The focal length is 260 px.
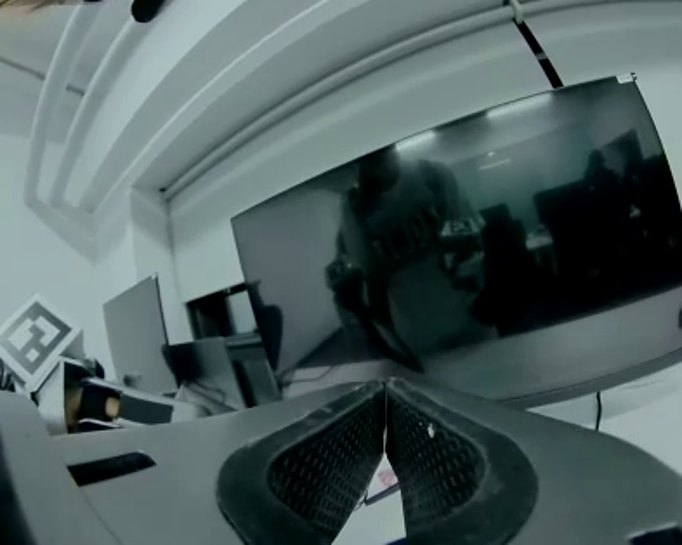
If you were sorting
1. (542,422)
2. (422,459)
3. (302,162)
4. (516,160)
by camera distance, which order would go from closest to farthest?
1. (542,422)
2. (422,459)
3. (516,160)
4. (302,162)

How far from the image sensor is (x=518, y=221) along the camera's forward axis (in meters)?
0.237

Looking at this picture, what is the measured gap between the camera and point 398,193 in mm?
295

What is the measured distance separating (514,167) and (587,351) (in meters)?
0.229

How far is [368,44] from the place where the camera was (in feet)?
2.183

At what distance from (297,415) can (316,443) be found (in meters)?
0.011

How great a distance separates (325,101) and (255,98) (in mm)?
260

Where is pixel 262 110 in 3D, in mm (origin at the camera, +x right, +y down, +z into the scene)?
(-319, -618, 906)

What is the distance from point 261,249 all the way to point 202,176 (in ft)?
3.388

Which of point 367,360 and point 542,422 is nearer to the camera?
point 542,422

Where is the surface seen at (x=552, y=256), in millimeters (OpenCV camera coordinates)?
(223, -15, 223)

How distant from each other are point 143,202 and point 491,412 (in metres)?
1.629

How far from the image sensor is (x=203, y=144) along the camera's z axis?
1.034 meters

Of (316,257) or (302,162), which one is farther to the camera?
(302,162)

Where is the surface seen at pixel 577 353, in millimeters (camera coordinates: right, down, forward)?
(263, 98, 220)

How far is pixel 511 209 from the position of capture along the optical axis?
239 mm

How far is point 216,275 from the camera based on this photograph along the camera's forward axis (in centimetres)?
113.3

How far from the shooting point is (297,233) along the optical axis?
14.43 inches

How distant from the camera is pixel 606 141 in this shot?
0.576ft

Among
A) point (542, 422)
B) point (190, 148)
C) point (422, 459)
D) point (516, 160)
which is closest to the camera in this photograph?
point (542, 422)

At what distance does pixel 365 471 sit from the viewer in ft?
0.308

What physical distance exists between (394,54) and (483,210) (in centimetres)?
75.8

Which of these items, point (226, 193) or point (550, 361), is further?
point (226, 193)
